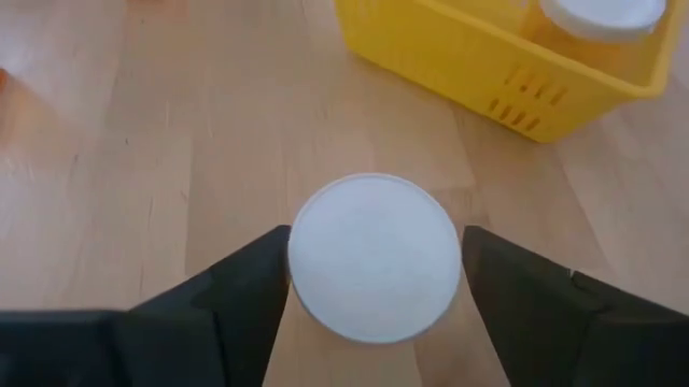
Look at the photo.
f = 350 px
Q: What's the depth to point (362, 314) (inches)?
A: 3.1 inches
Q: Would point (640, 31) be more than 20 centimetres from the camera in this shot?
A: no
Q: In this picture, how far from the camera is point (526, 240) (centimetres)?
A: 15.6 centimetres
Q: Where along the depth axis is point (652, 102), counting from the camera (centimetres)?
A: 19.6 centimetres
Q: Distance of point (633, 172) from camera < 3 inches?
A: no
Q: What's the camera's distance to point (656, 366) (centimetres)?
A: 4.8 centimetres
